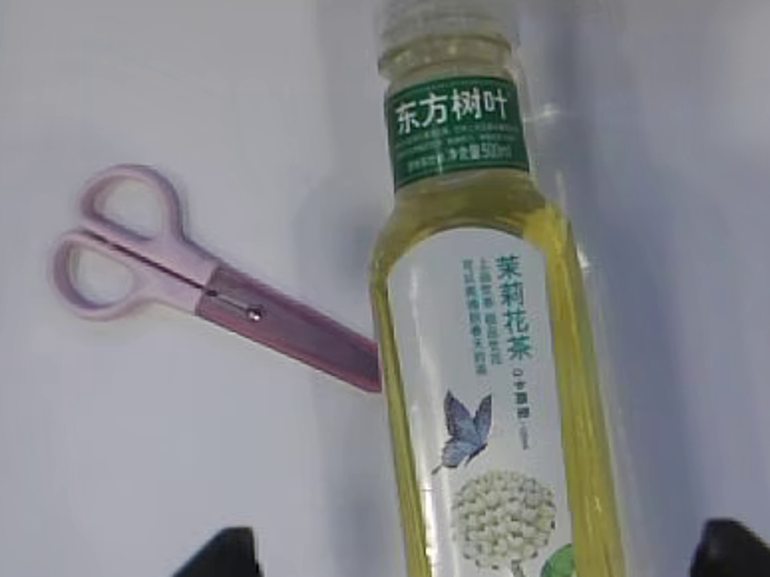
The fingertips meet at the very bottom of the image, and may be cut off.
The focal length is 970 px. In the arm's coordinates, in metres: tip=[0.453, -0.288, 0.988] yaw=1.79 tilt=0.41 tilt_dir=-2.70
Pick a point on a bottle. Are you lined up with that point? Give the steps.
Bottle: pixel (486, 363)
Where the gripper would land: (509, 429)
Error right in the picture ≈ -0.005 m
Error up in the picture ≈ 0.018 m
Picture right, in the arm's axes = (cos(yaw), sin(yaw)) = (cos(1.79), sin(1.79)) = (-0.217, 0.976)
Picture up, in the arm's axes = (-sin(yaw), cos(yaw)) = (-0.976, -0.217)
Move = error right × picture right + error up × picture up = -0.005 × (-0.217, 0.976) + 0.018 × (-0.976, -0.217) = (-0.016, -0.009) m
New position = tip + move = (0.453, -0.288) + (-0.016, -0.009) = (0.437, -0.297) m
Distance to move = √((-0.016)² + (-0.009)²) = 0.018 m
Lined up (within 0.02 m)? 0.018 < 0.02, so yes
